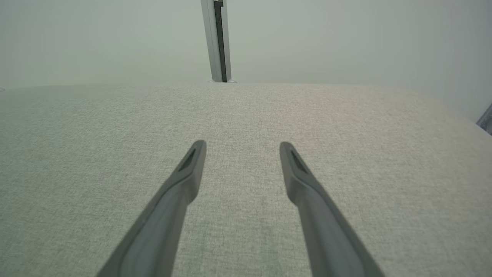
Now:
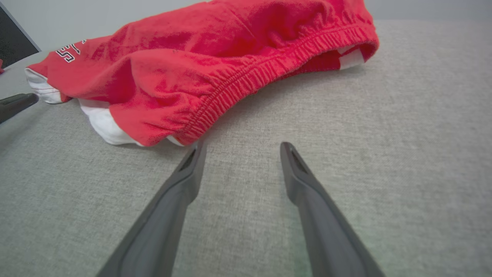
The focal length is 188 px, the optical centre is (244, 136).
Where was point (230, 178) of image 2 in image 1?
hidden
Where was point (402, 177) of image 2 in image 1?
[286, 216]
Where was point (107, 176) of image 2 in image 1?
[68, 226]
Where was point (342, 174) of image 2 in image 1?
[247, 216]
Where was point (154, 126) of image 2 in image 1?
moved
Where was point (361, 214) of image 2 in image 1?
[254, 245]
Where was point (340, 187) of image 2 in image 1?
[244, 226]
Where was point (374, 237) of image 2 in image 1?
[260, 260]
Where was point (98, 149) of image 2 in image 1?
[61, 202]
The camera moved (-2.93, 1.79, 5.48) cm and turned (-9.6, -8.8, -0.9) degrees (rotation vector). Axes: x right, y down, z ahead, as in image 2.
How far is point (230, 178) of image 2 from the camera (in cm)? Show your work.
In image 1: hidden, so can't triangulate
Depth ~ 11.2 cm
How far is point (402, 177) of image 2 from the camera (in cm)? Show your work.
In image 1: (286, 216)
Lens distortion: small
Corrected for the turn = (286, 216) rotated by (9.6, 8.8, 0.9) degrees = (313, 184)
Parallax in x = 313 - 402 = -89 px
Pixels from centre = 313 - 244 = 69 px
Depth = (focal length * move right - pixels from centre * move ahead) / parallax = (188 * (-2.93) - 69 * 5.48) / (-89) = (-550.84 - 378.12) / (-89) = -928.96 / (-89) = 10.4 cm
